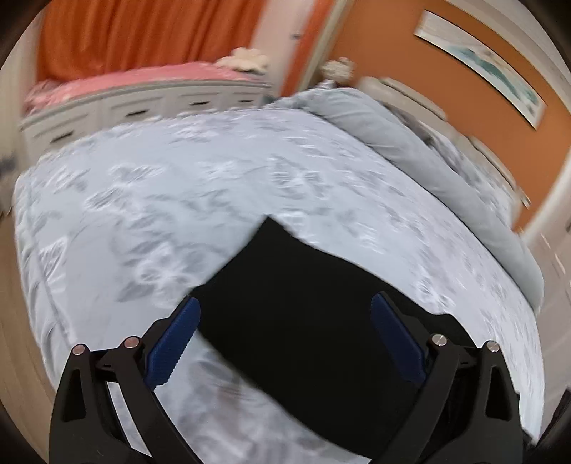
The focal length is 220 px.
depth from camera for pixel (x=323, y=242)
Tell me briefly. About 309 mm.
how much further back is pixel (x=243, y=105) compared to pixel (x=217, y=281)
Answer in a sentence. My estimate is 1398 mm.
Which object lies further away from the lens, pixel (x=252, y=50) or pixel (x=390, y=123)? Answer in a sentence. Pixel (x=252, y=50) sits farther back.
what depth is pixel (x=141, y=260) at
Answer in a sentence. I'd say 190 mm.
If I drew a straight line from pixel (x=390, y=123) to pixel (x=217, y=281), how long would it be? Tell me briefly. About 1045 mm.
